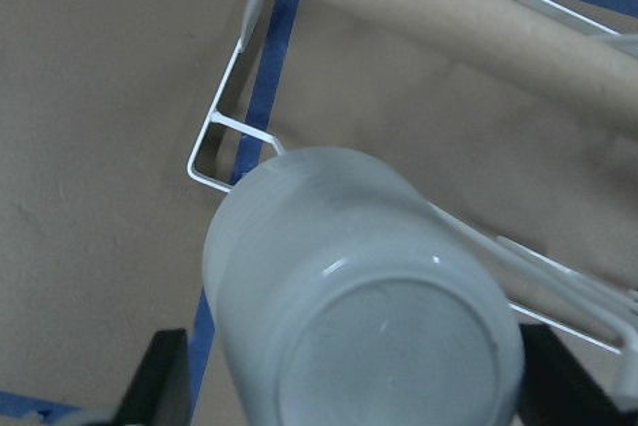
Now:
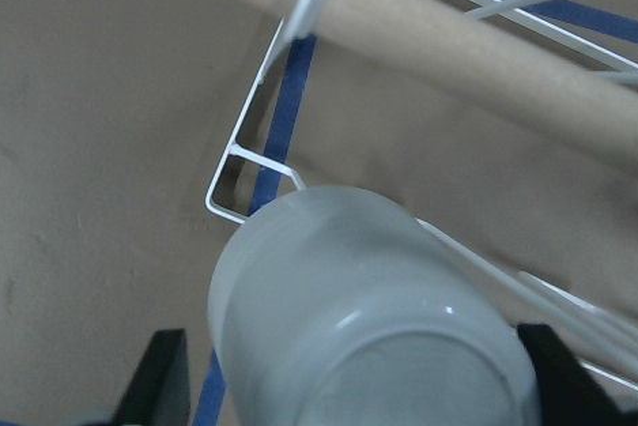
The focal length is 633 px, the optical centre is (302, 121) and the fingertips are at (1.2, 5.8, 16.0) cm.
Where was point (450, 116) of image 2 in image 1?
[429, 84]
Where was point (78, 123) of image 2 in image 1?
[57, 91]
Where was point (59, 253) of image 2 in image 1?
[40, 222]
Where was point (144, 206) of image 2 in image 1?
[126, 174]
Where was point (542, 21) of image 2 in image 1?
out of view
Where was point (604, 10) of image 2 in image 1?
out of view
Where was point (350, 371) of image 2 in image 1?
[332, 317]
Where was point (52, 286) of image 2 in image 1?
[34, 254]
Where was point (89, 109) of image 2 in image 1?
[68, 77]
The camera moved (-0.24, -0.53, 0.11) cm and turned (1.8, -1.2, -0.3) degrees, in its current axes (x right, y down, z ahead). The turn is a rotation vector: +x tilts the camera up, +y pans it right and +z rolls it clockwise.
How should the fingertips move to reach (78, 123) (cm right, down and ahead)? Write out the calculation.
Match in image 1: (57, 91)
Lens distortion: small
Corrected for the turn = (57, 91) rotated by (-1.8, 1.2, 0.3) degrees = (72, 110)
Parallax in y = 110 - 123 = -13 px
Pixels from centre = 110 - 121 = -11 px
Depth = (focal length * move down - pixels from centre * move ahead) / parallax = (633 * (-0.53) - (-11) * 0.11) / (-13) = (-335.49 - (-1.21)) / (-13) = -334.28 / (-13) = 25.7 cm
Right of the camera = (x - centre x) * depth / focal length = (78 - 302) * 25.7 / 633 = -9.1 cm
Down from the camera = (y - centre y) * depth / focal length = (123 - 121) * 25.7 / 633 = 0.1 cm
From the fingertips = (right, down, depth) - fingertips = (-9.1, 0.1, 25.7) - (1.2, 5.8, 16.0) = (-10.3, -5.7, 9.7) cm
Between the fingers? no
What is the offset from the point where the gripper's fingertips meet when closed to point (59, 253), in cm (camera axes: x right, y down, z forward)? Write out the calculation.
Match in image 1: (40, 222)
Lens distortion: small
Corrected for the turn = (40, 222) rotated by (-1.8, 1.2, 0.3) degrees = (53, 240)
Parallax in y = 240 - 253 = -13 px
Pixels from centre = 240 - 121 = 119 px
Depth = (focal length * move down - pixels from centre * move ahead) / parallax = (633 * (-0.53) - 119 * 0.11) / (-13) = (-335.49 - 13.09) / (-13) = -348.58 / (-13) = 26.8 cm
Right of the camera = (x - centre x) * depth / focal length = (59 - 302) * 26.8 / 633 = -10.3 cm
Down from the camera = (y - centre y) * depth / focal length = (253 - 121) * 26.8 / 633 = 5.6 cm
From the fingertips = (right, down, depth) - fingertips = (-10.3, 5.6, 26.8) - (1.2, 5.8, 16.0) = (-11.5, -0.2, 10.8) cm
Between the fingers? no
